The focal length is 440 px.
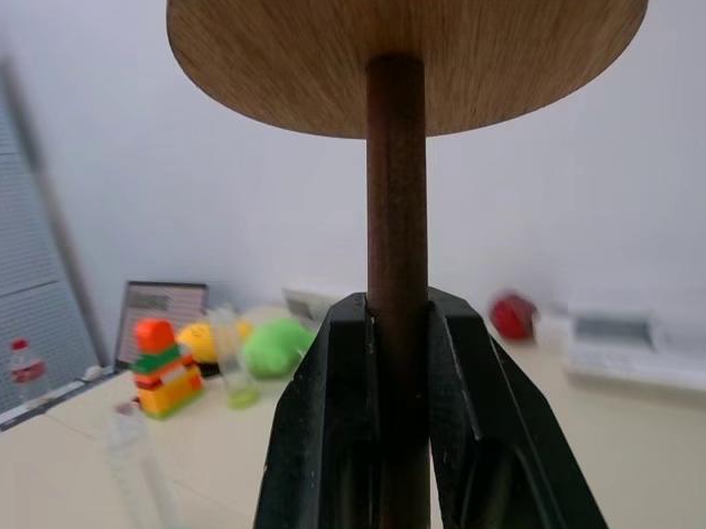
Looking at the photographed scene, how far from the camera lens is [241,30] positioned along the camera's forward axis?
8.3cm

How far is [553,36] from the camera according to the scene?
0.09 m

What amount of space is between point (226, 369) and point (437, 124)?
1.452 feet

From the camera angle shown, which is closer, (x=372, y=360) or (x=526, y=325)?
(x=372, y=360)

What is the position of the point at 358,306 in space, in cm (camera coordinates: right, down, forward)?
(0.1, 0.8, 8.5)

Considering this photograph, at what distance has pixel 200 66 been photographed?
0.10 m

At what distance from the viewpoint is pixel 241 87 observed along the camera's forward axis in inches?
4.15

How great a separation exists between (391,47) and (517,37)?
0.080 feet

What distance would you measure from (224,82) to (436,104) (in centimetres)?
5.4

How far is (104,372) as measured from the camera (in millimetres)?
1009

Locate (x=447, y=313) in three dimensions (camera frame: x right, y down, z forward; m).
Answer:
(0.016, 0.008, 0.077)

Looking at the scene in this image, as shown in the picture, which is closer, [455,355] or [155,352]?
[455,355]

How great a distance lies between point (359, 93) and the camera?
108 mm

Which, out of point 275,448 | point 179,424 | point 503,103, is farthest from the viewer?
point 179,424

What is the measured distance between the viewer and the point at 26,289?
114.7 centimetres

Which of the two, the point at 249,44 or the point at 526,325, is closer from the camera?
the point at 249,44

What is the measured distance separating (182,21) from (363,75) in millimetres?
39

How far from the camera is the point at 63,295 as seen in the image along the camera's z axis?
121.1cm

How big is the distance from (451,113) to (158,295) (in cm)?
95.4

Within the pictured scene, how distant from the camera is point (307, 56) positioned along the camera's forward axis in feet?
0.30

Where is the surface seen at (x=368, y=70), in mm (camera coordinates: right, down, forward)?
(3, -42, 94)

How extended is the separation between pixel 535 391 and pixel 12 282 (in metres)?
1.40

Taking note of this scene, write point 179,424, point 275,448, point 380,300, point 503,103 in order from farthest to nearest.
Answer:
point 179,424 → point 503,103 → point 380,300 → point 275,448
